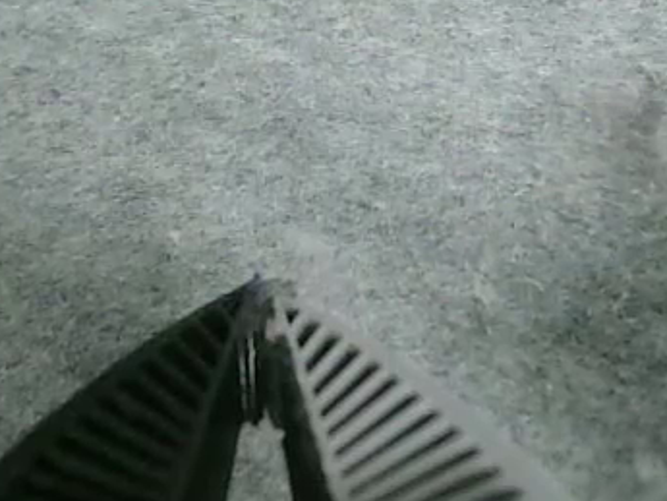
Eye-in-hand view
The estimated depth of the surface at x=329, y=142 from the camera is 28 cm.
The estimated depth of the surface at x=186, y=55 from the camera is 30 cm.
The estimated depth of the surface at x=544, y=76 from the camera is 30 cm.
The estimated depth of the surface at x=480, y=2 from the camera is 32 cm.
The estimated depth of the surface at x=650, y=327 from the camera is 23 cm.
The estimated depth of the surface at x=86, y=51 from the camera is 30 cm.
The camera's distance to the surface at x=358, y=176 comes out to 27 cm.
